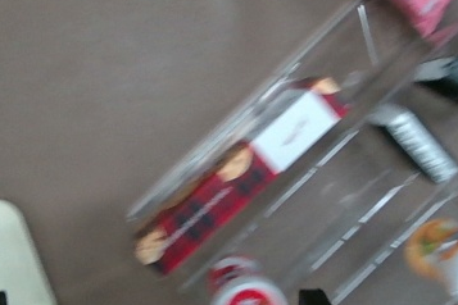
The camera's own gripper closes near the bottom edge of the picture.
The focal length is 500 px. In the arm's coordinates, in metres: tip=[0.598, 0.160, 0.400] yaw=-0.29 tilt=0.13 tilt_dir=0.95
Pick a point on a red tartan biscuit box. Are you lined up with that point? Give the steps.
Red tartan biscuit box: at (240, 177)
Spot straight below the gripper: (168, 170)
Offset right in the picture ~ 0.067 m
Offset up in the picture ~ 0.002 m
Picture right, in the arm's axes = (cos(yaw), sin(yaw)) = (cos(-0.29), sin(-0.29)) = (0.958, -0.286)
Picture up, in the arm's axes = (-sin(yaw), cos(yaw)) = (0.286, 0.958)
Move = offset right * picture right + offset up * picture up = 0.067 * (0.958, -0.286) + 0.002 * (0.286, 0.958) = (0.065, -0.017) m
Target = tip + move = (0.598, 0.160) + (0.065, -0.017) = (0.663, 0.143) m
Distance to move = sqrt(0.065**2 + (-0.017)**2) = 0.067 m
Lined up (within 0.02 m)? 0.067 >= 0.02, so no
